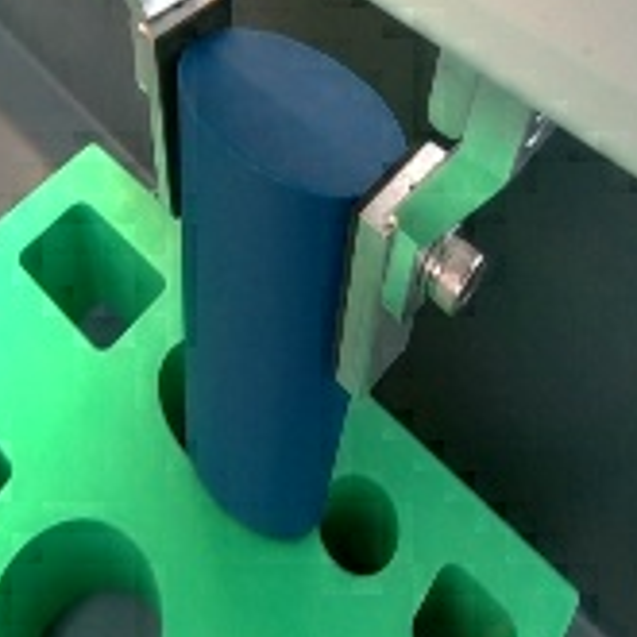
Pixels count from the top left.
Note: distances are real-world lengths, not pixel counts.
> Judging from the image, how far is the spot at pixel 492,364 from the spot at pixel 376,44?
10.1 cm
> Can you tell if the spot at pixel 113,214 is closer to the camera than the spot at pixel 252,291?
no
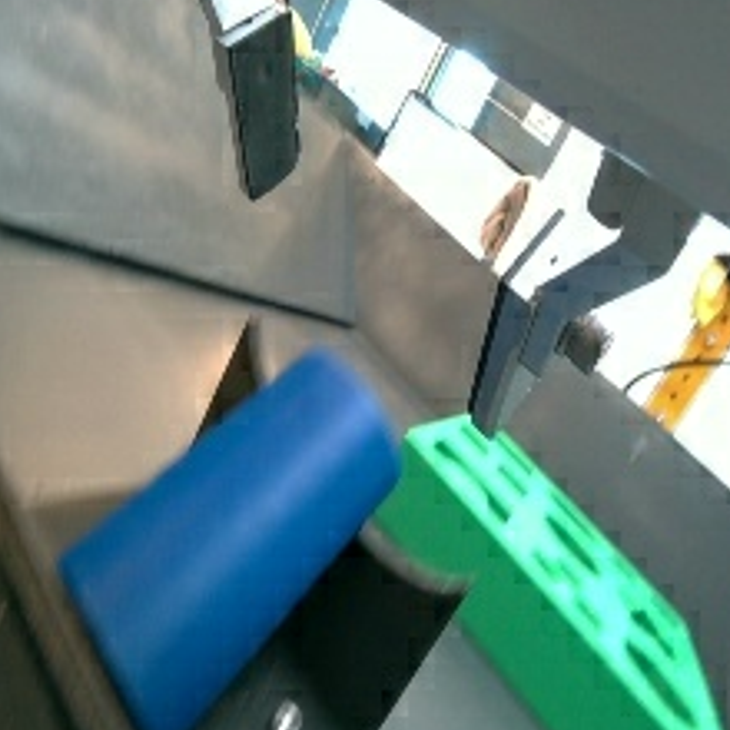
> Judging from the image, how far is the spot at pixel 396,608 from the spot at pixel 316,675?
4.1 cm
> Can you tell if the spot at pixel 316,675 is closer to the camera than the spot at pixel 104,628?
no
